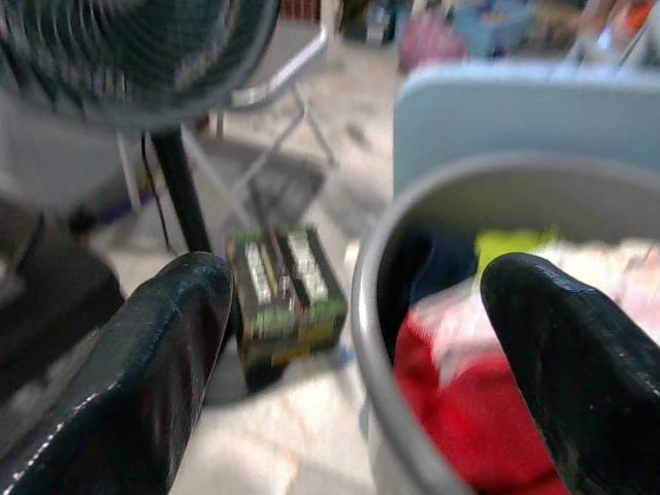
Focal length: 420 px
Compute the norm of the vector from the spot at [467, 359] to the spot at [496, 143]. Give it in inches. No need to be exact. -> approx. 9 in
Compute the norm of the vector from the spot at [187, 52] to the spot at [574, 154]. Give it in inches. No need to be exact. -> approx. 15 in
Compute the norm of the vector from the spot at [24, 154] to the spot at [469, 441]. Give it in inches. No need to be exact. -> approx. 43 in
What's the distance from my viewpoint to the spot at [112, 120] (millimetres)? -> approx. 361 mm
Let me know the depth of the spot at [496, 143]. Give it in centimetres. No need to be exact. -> approx. 39 cm
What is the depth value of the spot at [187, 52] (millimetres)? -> approx. 374 mm
